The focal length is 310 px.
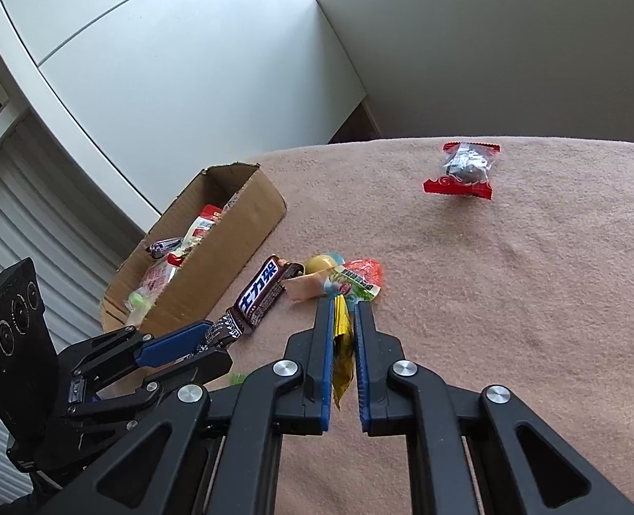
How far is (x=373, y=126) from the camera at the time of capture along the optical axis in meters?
0.838

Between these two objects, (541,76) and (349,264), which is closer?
(349,264)

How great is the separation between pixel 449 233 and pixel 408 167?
98mm

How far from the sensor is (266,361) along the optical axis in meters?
0.230

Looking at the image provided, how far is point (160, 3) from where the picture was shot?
1.074 feet

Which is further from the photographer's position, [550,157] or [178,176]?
[178,176]

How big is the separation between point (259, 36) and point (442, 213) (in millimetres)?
530

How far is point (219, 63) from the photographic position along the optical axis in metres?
0.450

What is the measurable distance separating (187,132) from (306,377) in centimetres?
48.3

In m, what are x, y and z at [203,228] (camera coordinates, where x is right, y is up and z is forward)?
(-0.134, 0.032, 0.343)

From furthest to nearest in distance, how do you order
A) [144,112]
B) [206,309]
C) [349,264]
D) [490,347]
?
[144,112]
[206,309]
[349,264]
[490,347]

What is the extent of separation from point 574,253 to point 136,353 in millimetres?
295

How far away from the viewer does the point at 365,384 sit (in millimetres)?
75

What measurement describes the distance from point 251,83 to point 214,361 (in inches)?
20.90

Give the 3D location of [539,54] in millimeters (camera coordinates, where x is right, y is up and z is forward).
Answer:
(454, 411, 393)

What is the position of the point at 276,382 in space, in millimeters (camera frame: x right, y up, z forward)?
(-11, -34, 77)

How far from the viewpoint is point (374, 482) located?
138 millimetres

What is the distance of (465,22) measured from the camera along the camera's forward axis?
0.435 m

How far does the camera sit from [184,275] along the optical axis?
0.880 feet

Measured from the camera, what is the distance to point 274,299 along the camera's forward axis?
0.266m

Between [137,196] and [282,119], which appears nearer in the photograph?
[137,196]

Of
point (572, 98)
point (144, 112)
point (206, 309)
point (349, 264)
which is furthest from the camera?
point (572, 98)

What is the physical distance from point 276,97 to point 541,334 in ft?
1.969
